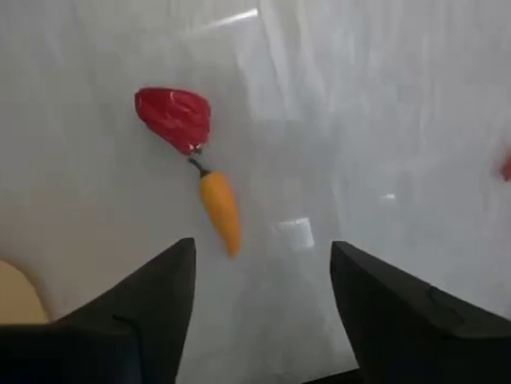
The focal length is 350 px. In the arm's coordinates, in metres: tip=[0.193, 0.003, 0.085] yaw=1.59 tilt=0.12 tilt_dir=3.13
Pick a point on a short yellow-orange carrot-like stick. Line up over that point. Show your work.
Short yellow-orange carrot-like stick: pixel (219, 209)
Spot straight below the gripper: (254, 188)
Error right in the picture ≈ -0.019 m
Error up in the picture ≈ -0.010 m
Picture right, in the arm's axes = (cos(yaw), sin(yaw)) = (cos(1.59), sin(1.59)) = (-0.019, 1.000)
Picture up, in the arm's axes = (-sin(yaw), cos(yaw)) = (-1.000, -0.019)
Move = error right × picture right + error up × picture up = -0.019 × (-0.019, 1.000) + (-0.010) × (-1.000, -0.019) = (0.010, -0.019) m
Target = tip + move = (0.193, 0.003) + (0.010, -0.019) = (0.203, -0.016) m
Distance to move = √(0.010² + (-0.019)²) = 0.021 m
Lined up before the move (within 0.02 m)? 0.021 ≥ 0.02, so no
